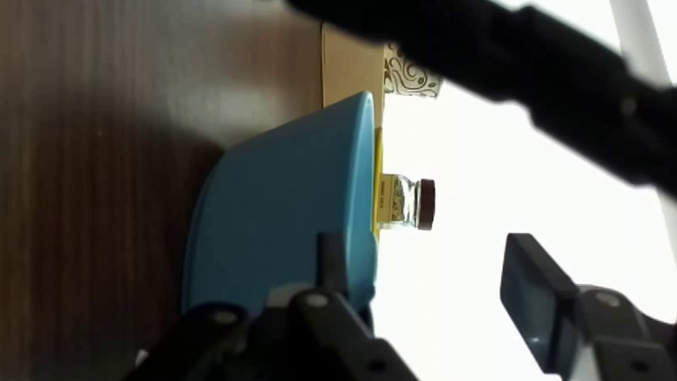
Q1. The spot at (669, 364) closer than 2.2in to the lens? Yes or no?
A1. No.

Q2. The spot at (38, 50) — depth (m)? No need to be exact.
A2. 0.13m.

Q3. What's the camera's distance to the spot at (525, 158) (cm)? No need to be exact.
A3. 125cm.

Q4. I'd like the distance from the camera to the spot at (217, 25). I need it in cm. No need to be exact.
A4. 26cm.

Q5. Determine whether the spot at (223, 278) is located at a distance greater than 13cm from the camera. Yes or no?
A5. Yes.

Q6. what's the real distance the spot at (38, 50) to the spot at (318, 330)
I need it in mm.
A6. 86mm.

